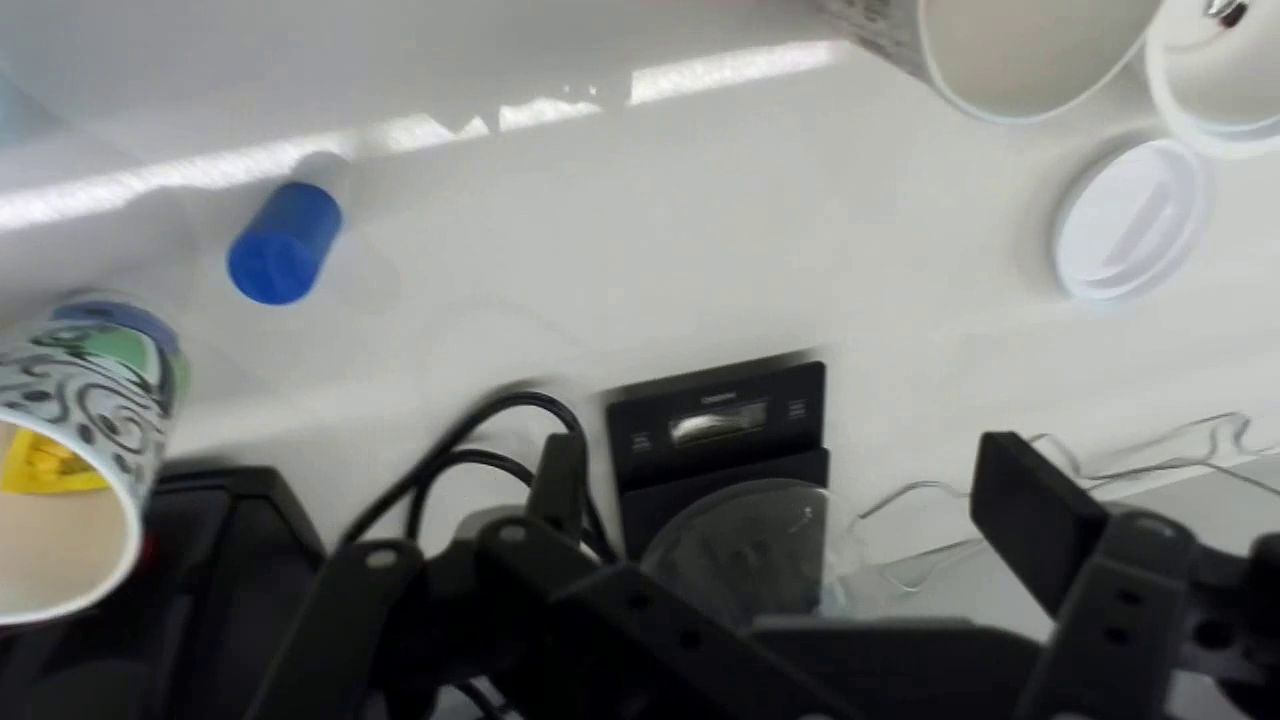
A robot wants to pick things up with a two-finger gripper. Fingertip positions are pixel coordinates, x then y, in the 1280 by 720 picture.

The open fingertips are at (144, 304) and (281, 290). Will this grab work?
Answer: No

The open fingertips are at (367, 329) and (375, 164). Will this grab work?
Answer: No

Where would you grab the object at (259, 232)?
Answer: [[221, 204], [350, 274]]

